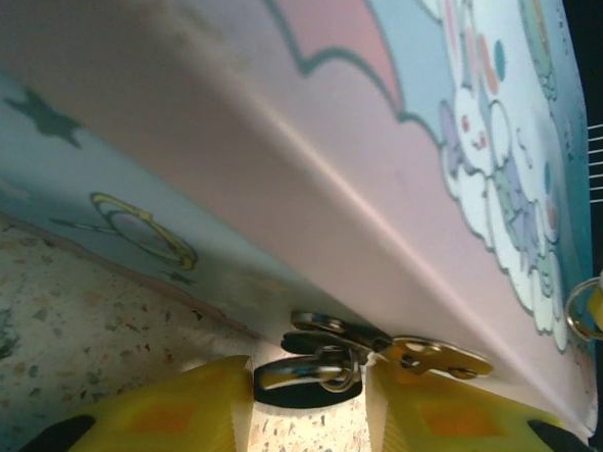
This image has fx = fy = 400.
Tell me the distance from the viewpoint to the padlock near [309, 375]. Tell me briefly. -> The depth is 0.080 m.
Estimate how far from the lens the point at [429, 361] is. Tell me briefly. -> Roughly 0.069 m.
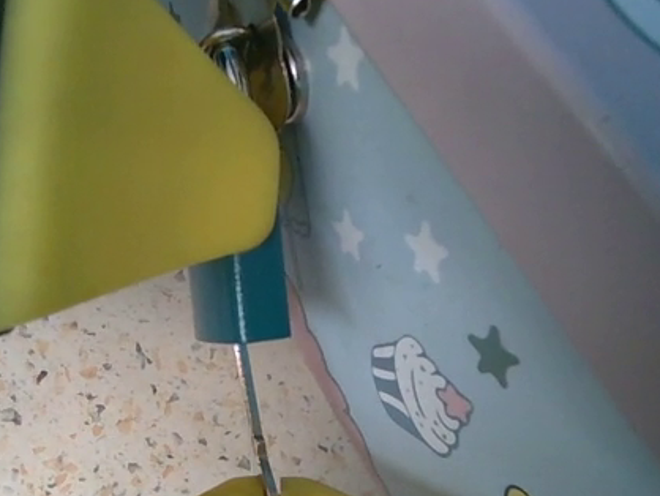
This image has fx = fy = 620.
Tell me the distance from the viewpoint to the point at [87, 338]. Tell me briefly. -> The depth is 0.152 m.
Estimate how far from the lens the point at [43, 444] is. Tell me briefly. -> Roughly 0.143 m.
